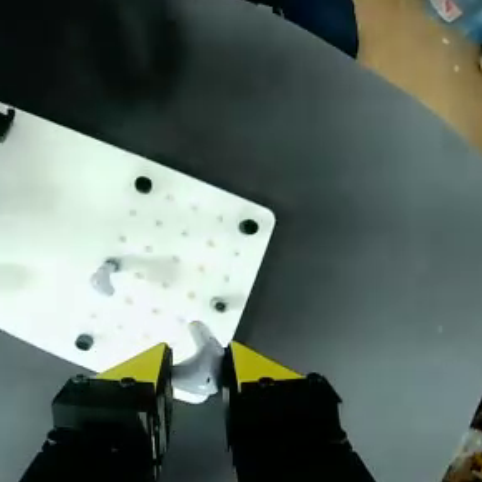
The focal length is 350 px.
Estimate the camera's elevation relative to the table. It's 25.6 centimetres up.
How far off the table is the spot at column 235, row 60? Its height is 0.0 centimetres.
